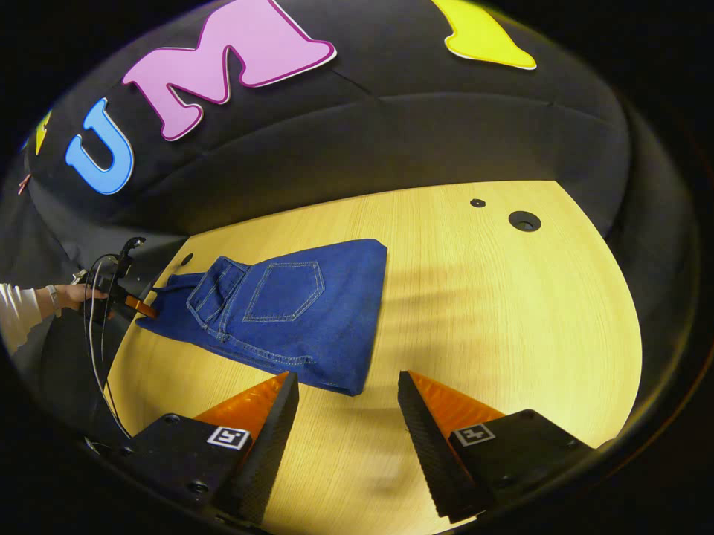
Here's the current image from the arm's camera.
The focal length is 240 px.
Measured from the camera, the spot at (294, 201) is 52.9 cm away.
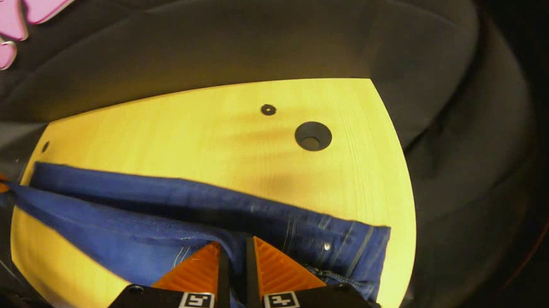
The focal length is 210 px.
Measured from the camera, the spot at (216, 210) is 18.9 cm away.
